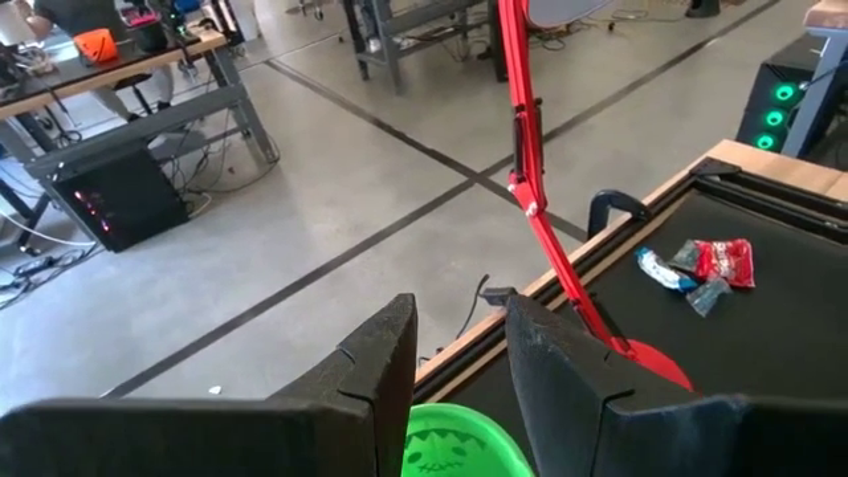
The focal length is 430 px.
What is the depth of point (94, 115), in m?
2.829
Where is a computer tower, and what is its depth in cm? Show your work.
Pixel: (119, 194)
Edges: (99, 155), (138, 242)
Span in the image = sqrt((138 - 99)^2 + (242 - 155)^2) = 95 px
Physical span: about 54.6 cm
Distance from the camera = focal length * physical span / span in the image = 430 * 54.6 / 95 = 247.1 cm
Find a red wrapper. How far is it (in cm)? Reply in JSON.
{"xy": [725, 259], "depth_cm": 61.0}
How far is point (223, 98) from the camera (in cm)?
275.6
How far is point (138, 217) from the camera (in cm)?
254.9
